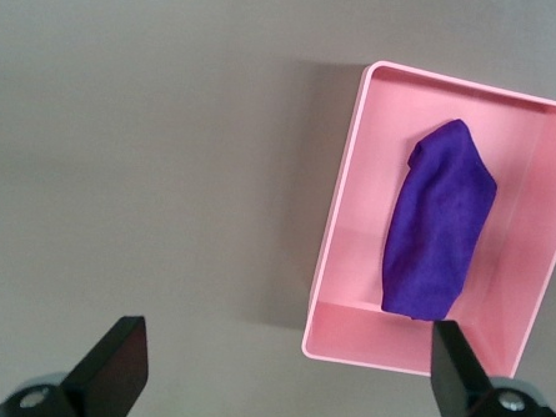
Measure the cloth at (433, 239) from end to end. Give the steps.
Real span ≈ 23.4 cm
Opposite edges: (410, 317), (467, 128)
Span in the image = √((467 - 410)² + (317 - 128)²) = 197 px
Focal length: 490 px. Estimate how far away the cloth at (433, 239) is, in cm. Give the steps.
Depth = focal length · real span / span in the image = 490 · 23.4 / 197 = 58.2 cm
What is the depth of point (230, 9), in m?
0.516
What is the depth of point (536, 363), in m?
0.648
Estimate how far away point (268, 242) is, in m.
0.587
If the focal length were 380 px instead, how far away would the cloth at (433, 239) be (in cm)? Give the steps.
Depth = focal length · real span / span in the image = 380 · 23.4 / 197 = 45.1 cm
